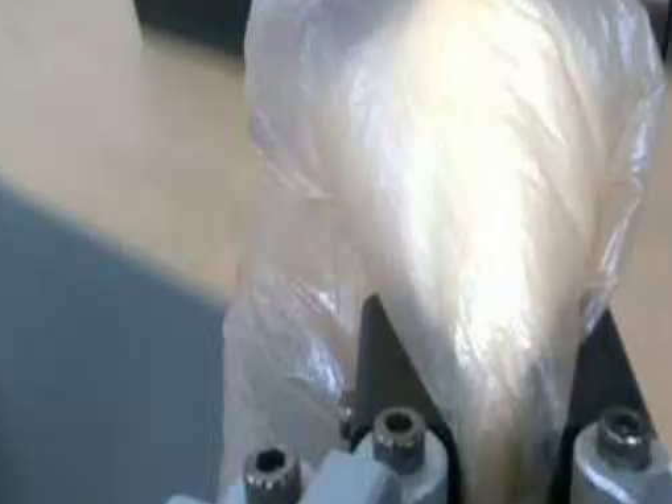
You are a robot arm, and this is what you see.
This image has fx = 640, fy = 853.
- Need depth of the spot at pixel [132, 348] from the camera. In cm, please. Reply in plain English.
- Its depth is about 27.9 centimetres.
- Need depth of the spot at pixel [402, 70] from the camera. In cm, please. Reply in plain English.
- Its depth is about 12.2 centimetres.
- Need depth of the spot at pixel [172, 141] from the camera. In cm, please. Reply in plain English.
- Its depth is about 37.8 centimetres.
- Need depth of the spot at pixel [143, 52] from the camera. In cm, please. Reply in plain English.
- Its depth is about 45.3 centimetres.
- Need depth of the spot at pixel [598, 8] from the camera. In cm, please. Reply in plain English.
- Its depth is about 12.4 centimetres.
